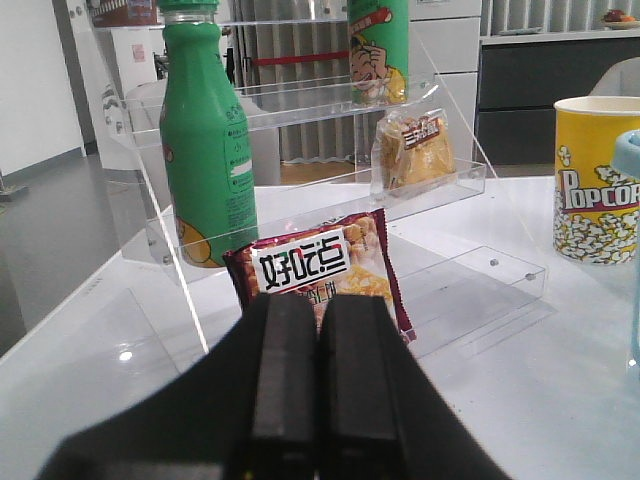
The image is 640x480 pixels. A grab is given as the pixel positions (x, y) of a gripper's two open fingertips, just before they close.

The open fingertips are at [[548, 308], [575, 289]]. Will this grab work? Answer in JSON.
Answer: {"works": false, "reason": "misses"}

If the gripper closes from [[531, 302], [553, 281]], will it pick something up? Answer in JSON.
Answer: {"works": true}

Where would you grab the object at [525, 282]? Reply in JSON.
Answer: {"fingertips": [[515, 294], [557, 286]]}

